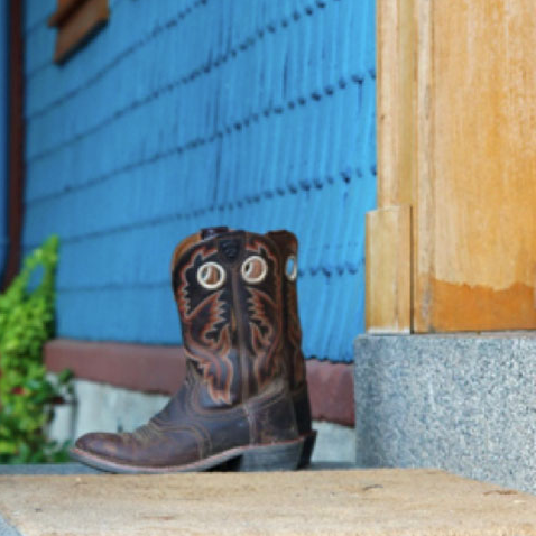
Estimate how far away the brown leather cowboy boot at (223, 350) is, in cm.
326.3
